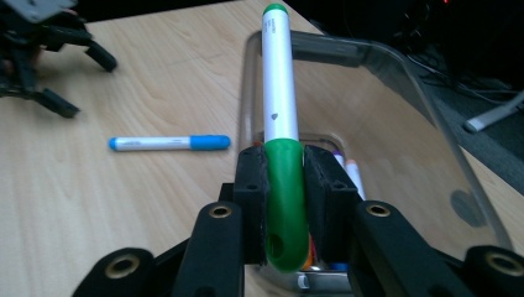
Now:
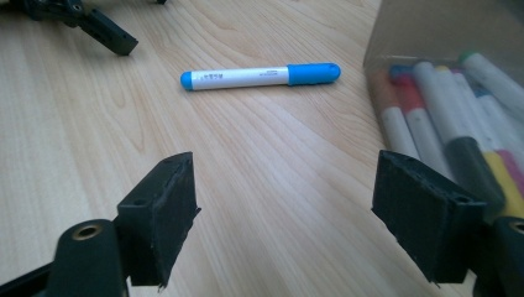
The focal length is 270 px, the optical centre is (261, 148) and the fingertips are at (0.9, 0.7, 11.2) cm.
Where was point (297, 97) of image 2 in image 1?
[196, 159]
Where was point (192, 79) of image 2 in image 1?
[116, 144]
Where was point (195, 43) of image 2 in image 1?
[129, 110]
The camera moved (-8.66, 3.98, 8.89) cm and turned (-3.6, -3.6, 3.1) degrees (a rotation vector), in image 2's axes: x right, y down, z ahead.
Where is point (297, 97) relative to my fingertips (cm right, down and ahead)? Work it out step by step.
In image 1: (196, 159)
Lens distortion: small
With the camera's turn undone = (196, 159) rotated by (3.6, 3.6, -3.1) degrees = (214, 145)
Parallax in x = 214 − 297 = -83 px
Pixels from centre = 214 − 261 = -47 px
Depth = (focal length × move right − pixels from centre × move ahead) ÷ parallax = (270 × (-8.66) − (-47) × 8.89) ÷ (-83) = (-2338.2 − (-417.83)) ÷ (-83) = -1920.37 ÷ (-83) = 23.1 cm
Right of the camera = (x − centre x) × depth ÷ focal length = (297 − 261) × 23.1 ÷ 270 = 3.1 cm
Down from the camera = (y − centre y) × depth ÷ focal length = (97 − 148) × 23.1 ÷ 270 = -4.4 cm
From the fingertips = (right, down, depth) − fingertips = (3.1, -4.4, 23.1) − (0.9, 0.7, 11.2) = (2.2, -5.1, 11.9) cm
Would closing now pinch that exact spot? no
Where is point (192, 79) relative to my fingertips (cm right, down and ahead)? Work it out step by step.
In image 1: (116, 144)
Lens distortion: small
With the camera's turn undone = (116, 144) rotated by (3.6, 3.6, -3.1) degrees = (136, 135)
Parallax in x = 136 − 192 = -56 px
Pixels from centre = 136 − 261 = -125 px
Depth = (focal length × move right − pixels from centre × move ahead) ÷ parallax = (270 × (-8.66) − (-125) × 8.89) ÷ (-56) = (-2338.2 − (-1111.25)) ÷ (-56) = -1226.95 ÷ (-56) = 21.9 cm
Right of the camera = (x − centre x) × depth ÷ focal length = (192 − 261) × 21.9 ÷ 270 = -5.6 cm
Down from the camera = (y − centre y) × depth ÷ focal length = (79 − 148) × 21.9 ÷ 270 = -5.6 cm
From the fingertips = (right, down, depth) − fingertips = (-5.6, -5.6, 21.9) − (0.9, 0.7, 11.2) = (-6.5, -6.3, 10.7) cm
Would closing now pinch that exact spot? no
